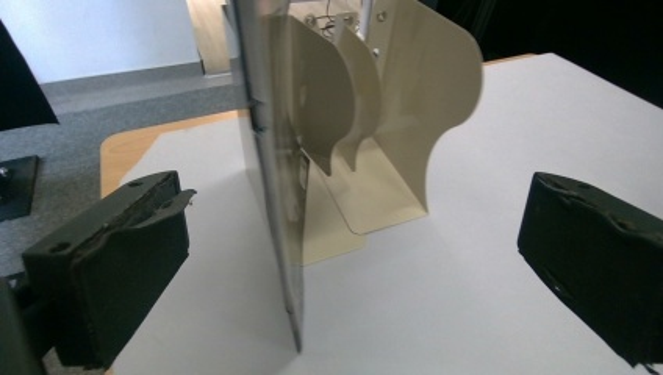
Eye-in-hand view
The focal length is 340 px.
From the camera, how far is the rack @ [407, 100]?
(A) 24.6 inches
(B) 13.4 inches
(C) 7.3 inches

B

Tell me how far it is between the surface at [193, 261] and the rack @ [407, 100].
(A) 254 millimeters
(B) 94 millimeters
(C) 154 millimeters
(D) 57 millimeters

A

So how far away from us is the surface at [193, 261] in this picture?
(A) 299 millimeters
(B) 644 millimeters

A

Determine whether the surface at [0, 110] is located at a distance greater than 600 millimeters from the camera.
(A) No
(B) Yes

B

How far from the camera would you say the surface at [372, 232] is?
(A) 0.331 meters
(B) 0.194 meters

A

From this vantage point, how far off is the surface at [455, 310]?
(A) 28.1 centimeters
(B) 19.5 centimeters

A

